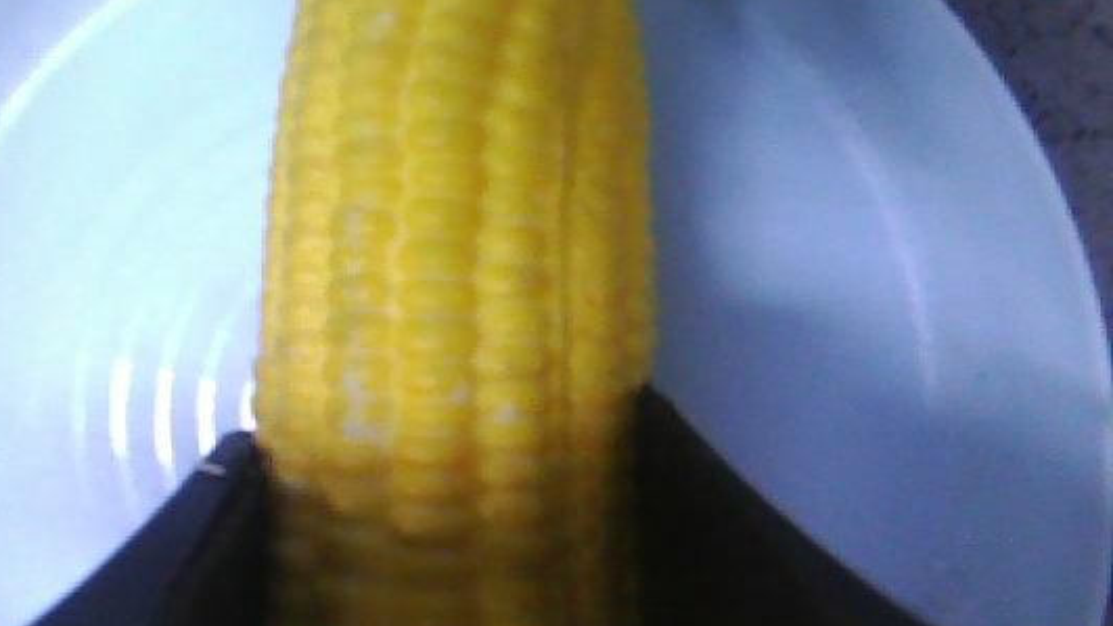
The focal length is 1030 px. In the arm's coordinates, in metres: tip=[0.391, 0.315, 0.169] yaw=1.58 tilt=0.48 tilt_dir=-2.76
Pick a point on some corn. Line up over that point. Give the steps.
Corn: pixel (459, 287)
Going straight down, the gripper lands at: (463, 505)
Gap right in the image ≈ 0.003 m
Gap up in the image ≈ 0.024 m
Image right, in the arm's axes = (cos(yaw), sin(yaw)) = (cos(1.58), sin(1.58)) = (-0.009, 1.000)
Image up, in the arm's axes = (-sin(yaw), cos(yaw)) = (-1.000, -0.009)
Move = gap right × image right + gap up × image up = 0.003 × (-0.009, 1.000) + 0.024 × (-1.000, -0.009) = (-0.024, 0.003) m
New position = tip + move = (0.391, 0.315) + (-0.024, 0.003) = (0.367, 0.318) m
Length of the move = √((-0.024)² + 0.003²) = 0.024 m
Lined up already (within 0.02 m)? 0.024 ≥ 0.02, so no
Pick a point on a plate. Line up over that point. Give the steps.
Plate: pixel (21, 206)
Going straight down, the gripper lands at: (463, 505)
Gap right in the image ≈ -0.078 m
Gap up in the image ≈ 0.041 m
Image right, in the arm's axes = (cos(yaw), sin(yaw)) = (cos(1.58), sin(1.58)) = (-0.009, 1.000)
Image up, in the arm's axes = (-sin(yaw), cos(yaw)) = (-1.000, -0.009)
Move = gap right × image right + gap up × image up = -0.078 × (-0.009, 1.000) + 0.041 × (-1.000, -0.009) = (-0.040, -0.078) m
New position = tip + move = (0.391, 0.315) + (-0.040, -0.078) = (0.351, 0.237) m
Length of the move = √((-0.040)² + (-0.078)²) = 0.088 m
Lined up already (within 0.02 m)? 0.088 ≥ 0.02, so no
